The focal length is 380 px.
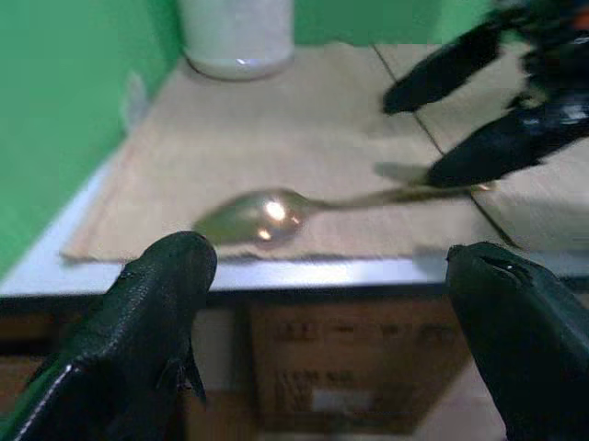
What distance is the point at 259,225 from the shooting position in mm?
215

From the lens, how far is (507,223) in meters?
0.23

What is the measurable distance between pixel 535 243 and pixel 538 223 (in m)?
0.02

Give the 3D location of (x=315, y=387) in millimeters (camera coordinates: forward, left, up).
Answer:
(569, -28, -254)

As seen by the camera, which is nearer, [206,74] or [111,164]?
[111,164]

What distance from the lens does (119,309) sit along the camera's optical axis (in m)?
0.06

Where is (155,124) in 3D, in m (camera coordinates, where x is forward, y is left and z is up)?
(0.295, 0.111, 0.076)

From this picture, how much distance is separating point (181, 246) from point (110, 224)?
0.501 feet

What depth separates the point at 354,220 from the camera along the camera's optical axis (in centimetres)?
22.4

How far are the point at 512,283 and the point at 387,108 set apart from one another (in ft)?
0.64

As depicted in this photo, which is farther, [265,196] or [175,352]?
[265,196]

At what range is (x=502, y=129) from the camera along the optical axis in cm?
15.6

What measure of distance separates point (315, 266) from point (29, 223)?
0.15 meters

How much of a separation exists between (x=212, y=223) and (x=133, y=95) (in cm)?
14.4

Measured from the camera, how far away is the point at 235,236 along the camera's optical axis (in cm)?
21.0

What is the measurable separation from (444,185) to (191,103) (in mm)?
231

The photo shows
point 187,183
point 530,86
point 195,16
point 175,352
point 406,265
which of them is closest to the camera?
point 175,352

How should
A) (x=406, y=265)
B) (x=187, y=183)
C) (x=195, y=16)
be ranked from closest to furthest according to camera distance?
(x=406, y=265), (x=187, y=183), (x=195, y=16)

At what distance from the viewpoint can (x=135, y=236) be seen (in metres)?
0.21

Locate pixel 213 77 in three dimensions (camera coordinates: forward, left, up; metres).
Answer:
(0.354, 0.079, 0.136)

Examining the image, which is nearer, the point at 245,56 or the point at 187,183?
the point at 187,183

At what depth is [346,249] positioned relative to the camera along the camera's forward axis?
0.685 ft

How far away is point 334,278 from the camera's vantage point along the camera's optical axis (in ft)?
0.64
